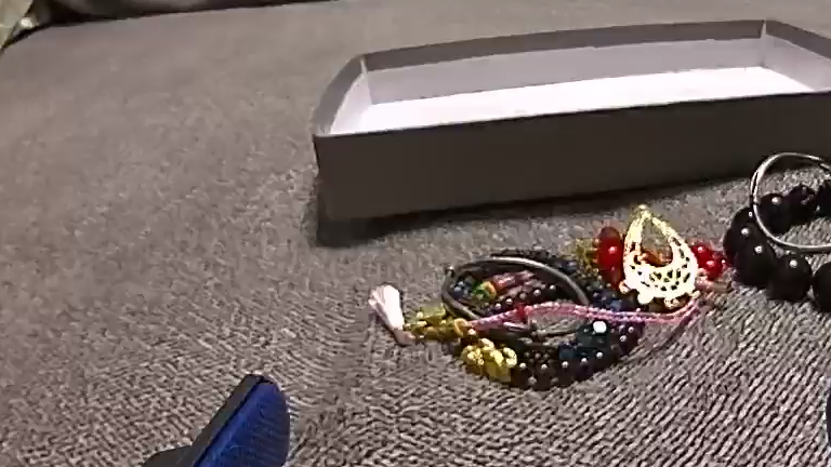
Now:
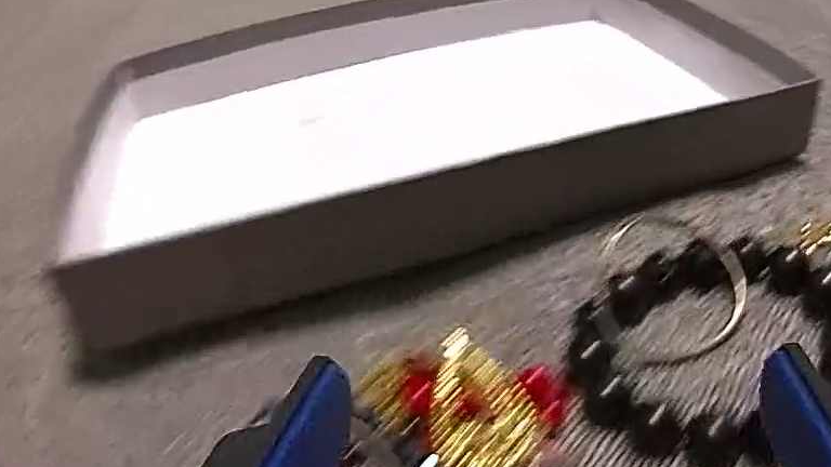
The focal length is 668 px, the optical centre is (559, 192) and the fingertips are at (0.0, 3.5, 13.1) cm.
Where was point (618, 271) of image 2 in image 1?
[768, 193]
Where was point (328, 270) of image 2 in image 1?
[542, 175]
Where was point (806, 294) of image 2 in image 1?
out of view
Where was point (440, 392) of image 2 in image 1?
[626, 246]
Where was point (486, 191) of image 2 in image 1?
[672, 129]
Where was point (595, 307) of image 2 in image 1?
[749, 212]
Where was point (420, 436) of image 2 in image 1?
[606, 276]
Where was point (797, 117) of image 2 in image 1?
out of view
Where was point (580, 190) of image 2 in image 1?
[743, 152]
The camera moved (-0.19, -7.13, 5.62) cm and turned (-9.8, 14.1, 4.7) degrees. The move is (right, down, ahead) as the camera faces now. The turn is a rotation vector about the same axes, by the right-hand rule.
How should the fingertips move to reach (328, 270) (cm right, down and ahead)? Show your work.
In image 1: (542, 175)
Lens distortion: small
Corrected for the turn = (542, 175) rotated by (9.8, -14.1, -4.7) degrees = (364, 64)
Parallax in y = 64 − 270 = -206 px
Pixels from centre = 64 − 192 = -128 px
Depth = (focal length × move down − pixels from centre × move ahead) / parallax = (668 × (-7.13) − (-128) × 5.62) / (-206) = (-4762.84 − (-719.36)) / (-206) = -4043.48 / (-206) = 19.6 cm
Right of the camera ≈ -7.1 cm
Down from the camera ≈ 2.4 cm
Offset = (right, down, depth) − fingertips = (-7.1, 2.4, 19.6) − (0.0, 3.5, 13.1) = (-7.1, -1.1, 6.5) cm
Between the fingers? no
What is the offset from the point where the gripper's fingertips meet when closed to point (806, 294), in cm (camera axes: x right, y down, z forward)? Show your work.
In image 1: out of view, so can't triangulate
Depth by eye ≈ 19.4 cm
Right of the camera ≈ 7.6 cm
Down from the camera ≈ 3.1 cm
Offset = (right, down, depth) − fingertips = (7.6, 3.1, 19.4) − (0.0, 3.5, 13.1) = (7.6, -0.4, 6.3) cm
Between the fingers? no
